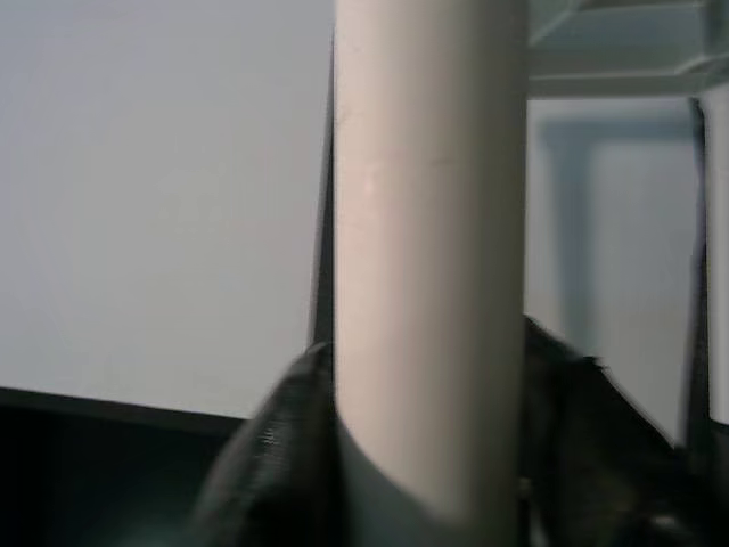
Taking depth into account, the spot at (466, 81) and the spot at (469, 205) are 1.7 centimetres apart.
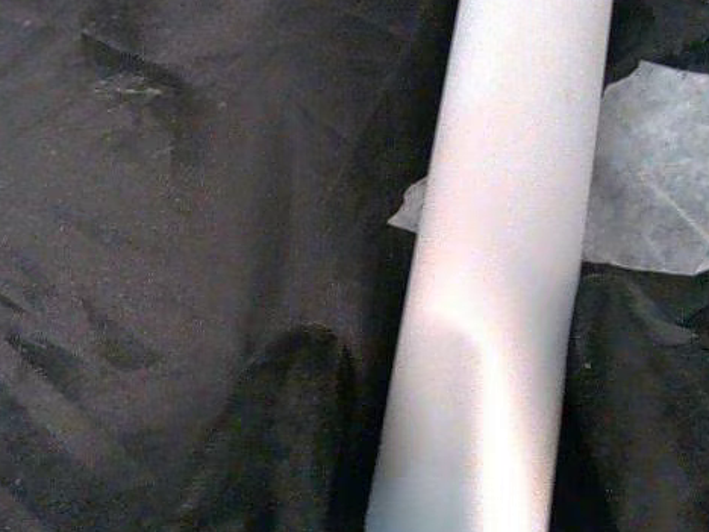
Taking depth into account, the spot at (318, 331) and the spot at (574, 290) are 4.2 centimetres apart.
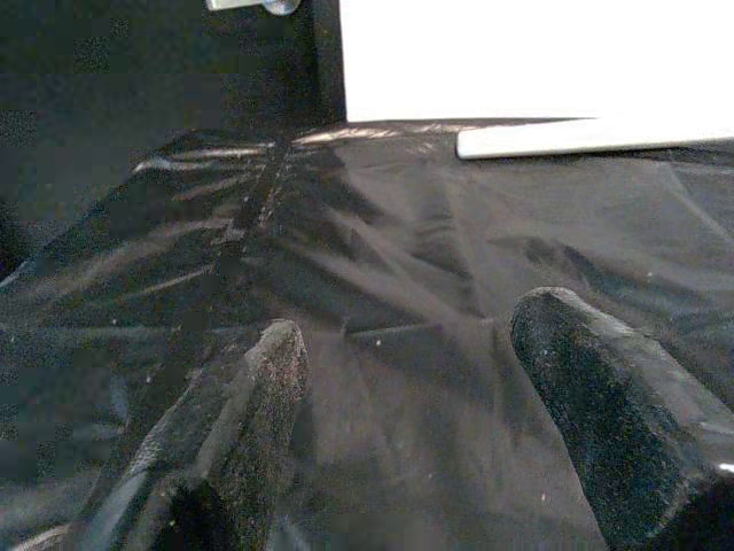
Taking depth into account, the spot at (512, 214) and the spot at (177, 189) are 29.6 centimetres apart.
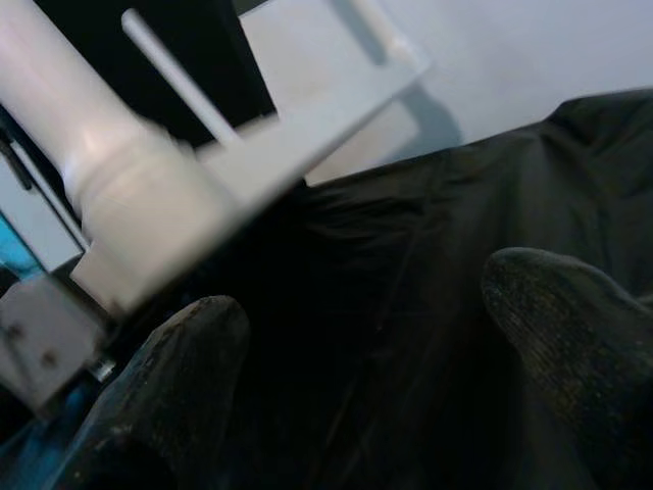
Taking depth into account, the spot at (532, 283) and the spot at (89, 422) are 8.1 centimetres apart.
